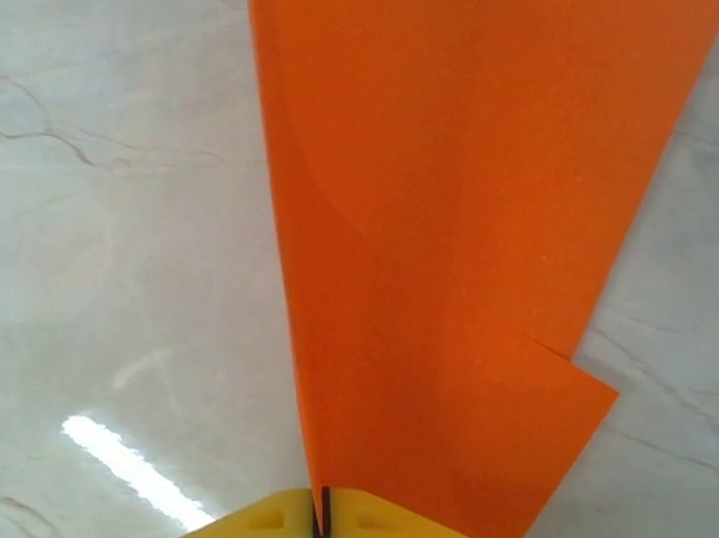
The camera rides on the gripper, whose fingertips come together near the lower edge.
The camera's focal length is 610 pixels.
Q: Distance from the jaw tips to the layered orange paper at (477, 84) along the approach axis?
A: 1.5 in ahead.
Q: What horizontal-and-vertical displacement aligns the gripper with the layered orange paper at (477, 84)?
A: Approximately 1.0 in right and 2.3 in up.
